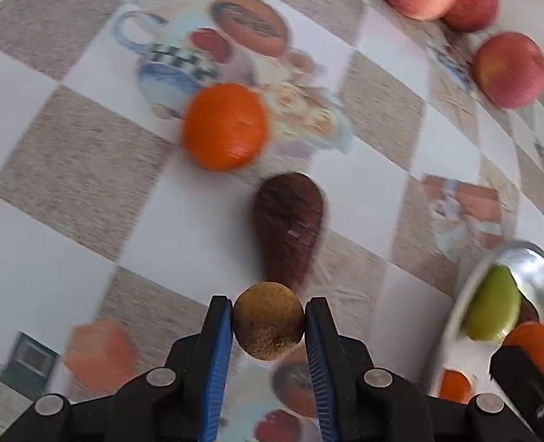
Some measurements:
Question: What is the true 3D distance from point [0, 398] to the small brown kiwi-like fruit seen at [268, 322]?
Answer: 116 millimetres

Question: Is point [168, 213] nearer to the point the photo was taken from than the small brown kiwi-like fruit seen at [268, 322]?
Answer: nope

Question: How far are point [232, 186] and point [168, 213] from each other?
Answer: 33 millimetres

